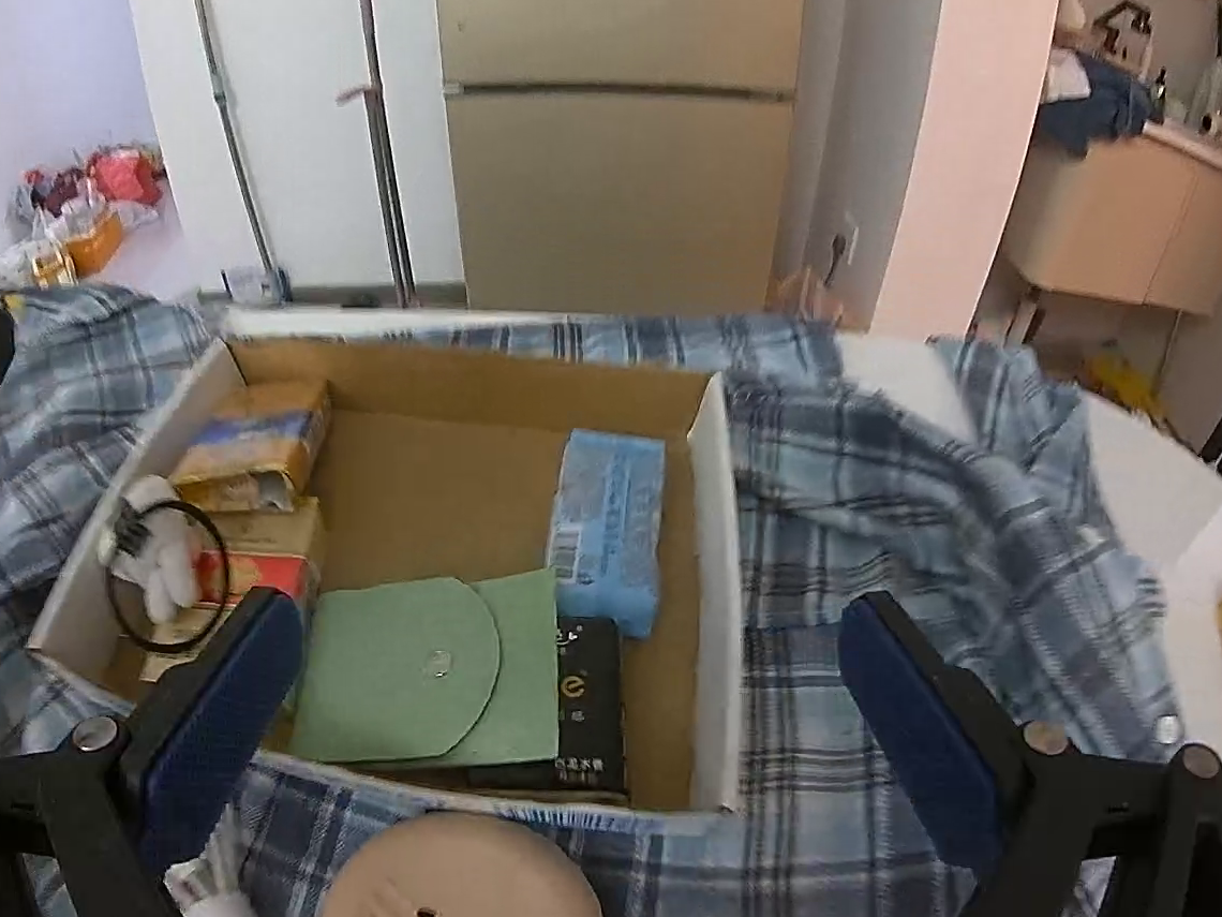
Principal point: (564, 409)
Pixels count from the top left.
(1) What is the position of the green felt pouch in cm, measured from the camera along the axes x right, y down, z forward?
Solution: (-4.7, 8.8, 19.8)
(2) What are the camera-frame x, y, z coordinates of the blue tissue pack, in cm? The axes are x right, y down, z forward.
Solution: (1.6, 4.4, 23.8)
